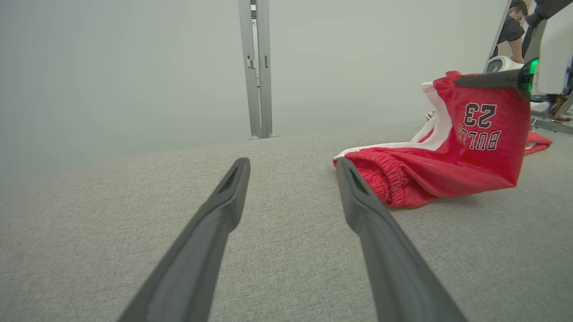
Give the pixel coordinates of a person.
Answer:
(515, 17)

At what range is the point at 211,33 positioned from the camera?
59.8cm

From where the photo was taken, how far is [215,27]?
0.593m

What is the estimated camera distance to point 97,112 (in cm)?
60.9

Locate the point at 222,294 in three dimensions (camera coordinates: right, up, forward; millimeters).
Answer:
(-55, -123, 187)

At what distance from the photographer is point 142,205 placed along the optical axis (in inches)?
10.96

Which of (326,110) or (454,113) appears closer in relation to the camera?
(454,113)

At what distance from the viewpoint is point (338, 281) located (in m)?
0.197

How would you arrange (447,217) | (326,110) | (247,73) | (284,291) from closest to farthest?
(284,291), (447,217), (247,73), (326,110)

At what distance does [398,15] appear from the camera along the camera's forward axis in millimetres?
711

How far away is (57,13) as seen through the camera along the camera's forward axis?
481 millimetres

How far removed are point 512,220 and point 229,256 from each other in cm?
34.0

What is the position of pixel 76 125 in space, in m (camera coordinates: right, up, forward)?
(-0.605, 0.081, 0.607)

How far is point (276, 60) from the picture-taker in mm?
678

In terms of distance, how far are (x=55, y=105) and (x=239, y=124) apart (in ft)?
1.664

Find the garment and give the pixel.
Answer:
[429, 170]

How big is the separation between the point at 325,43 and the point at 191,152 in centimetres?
54.0

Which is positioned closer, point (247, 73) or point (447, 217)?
point (447, 217)

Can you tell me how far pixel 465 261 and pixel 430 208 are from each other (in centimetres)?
7.2
